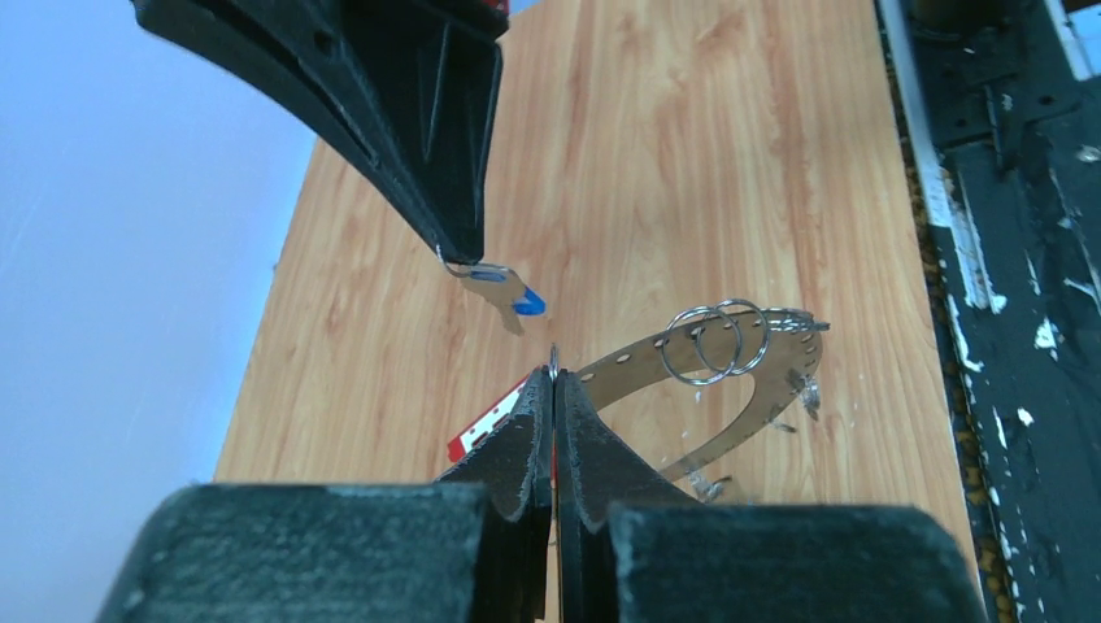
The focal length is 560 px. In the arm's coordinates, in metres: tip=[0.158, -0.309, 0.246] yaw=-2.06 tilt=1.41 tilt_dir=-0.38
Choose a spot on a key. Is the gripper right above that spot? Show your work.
Key: pixel (495, 282)
Where the gripper would land: (776, 504)
Offset right in the image: about -0.043 m
Offset up in the image: about 0.058 m
Image right, in the arm's axes = (cos(yaw), sin(yaw)) = (cos(-2.06), sin(-2.06)) = (-0.470, -0.883)
Image up, in the arm's axes = (-sin(yaw), cos(yaw)) = (0.883, -0.470)
Move = offset right * image right + offset up * image up = -0.043 * (-0.470, -0.883) + 0.058 * (0.883, -0.470) = (0.071, 0.011) m
Goal = tip + move = (0.158, -0.309) + (0.071, 0.011) = (0.229, -0.298) m
Distance to move = sqrt(0.071^2 + 0.011^2) = 0.072 m
Lined up (within 0.02 m)? 0.072 >= 0.02, so no
